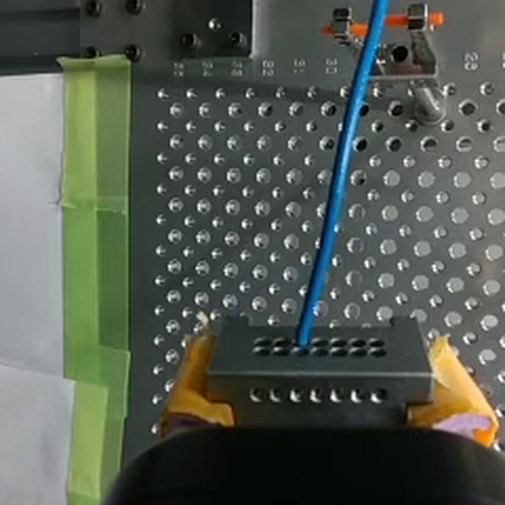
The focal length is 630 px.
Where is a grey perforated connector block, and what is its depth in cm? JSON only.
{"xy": [346, 381], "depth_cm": 11.2}
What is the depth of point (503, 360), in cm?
36.0
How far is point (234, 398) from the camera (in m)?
0.114
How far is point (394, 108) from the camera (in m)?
0.369
